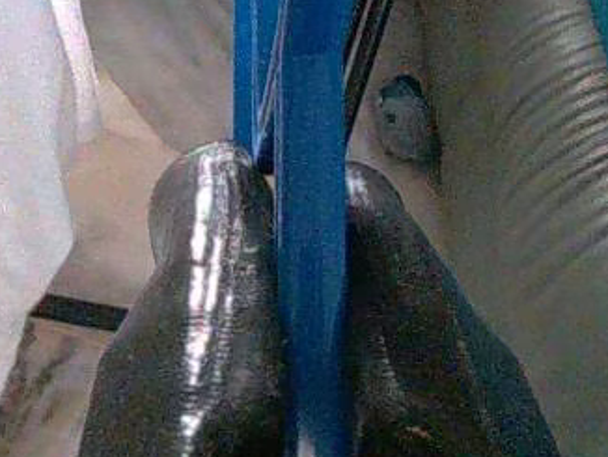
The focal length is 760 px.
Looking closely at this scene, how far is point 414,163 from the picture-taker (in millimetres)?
1084

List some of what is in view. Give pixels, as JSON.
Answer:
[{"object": "blue hanger", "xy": [314, 17]}]

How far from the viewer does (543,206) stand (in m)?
0.682

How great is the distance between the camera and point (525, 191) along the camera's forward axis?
28.40 inches

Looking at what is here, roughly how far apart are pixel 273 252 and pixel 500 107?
76.8 centimetres

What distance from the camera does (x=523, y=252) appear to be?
71.2 cm

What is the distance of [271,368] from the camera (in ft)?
0.203

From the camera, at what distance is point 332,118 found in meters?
0.068

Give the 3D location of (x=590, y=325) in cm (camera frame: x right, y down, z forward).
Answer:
(21.3, 7.1, 59.6)

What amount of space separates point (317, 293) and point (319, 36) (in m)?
0.023

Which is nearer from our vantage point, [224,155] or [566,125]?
[224,155]

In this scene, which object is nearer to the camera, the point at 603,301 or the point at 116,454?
the point at 116,454

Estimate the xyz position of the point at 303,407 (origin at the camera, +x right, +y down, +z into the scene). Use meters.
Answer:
(0.000, 0.015, 0.064)

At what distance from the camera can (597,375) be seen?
22.94 inches

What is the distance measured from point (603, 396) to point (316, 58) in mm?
565

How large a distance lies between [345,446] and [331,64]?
0.033 meters

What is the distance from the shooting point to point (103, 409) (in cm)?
6.1

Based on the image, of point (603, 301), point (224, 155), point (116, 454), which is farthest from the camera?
point (603, 301)
